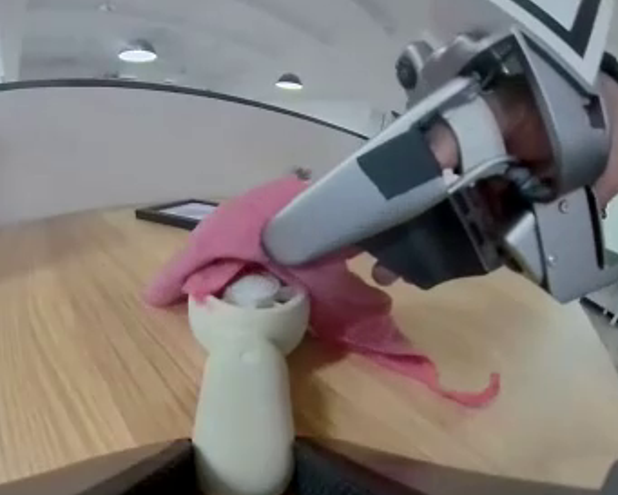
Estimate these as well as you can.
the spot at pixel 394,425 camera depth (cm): 12.9
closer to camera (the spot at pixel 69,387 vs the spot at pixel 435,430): spot at pixel 69,387
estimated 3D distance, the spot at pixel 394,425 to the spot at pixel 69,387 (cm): 18.1
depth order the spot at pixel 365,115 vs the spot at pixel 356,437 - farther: spot at pixel 365,115
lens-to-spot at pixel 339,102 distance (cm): 605.1
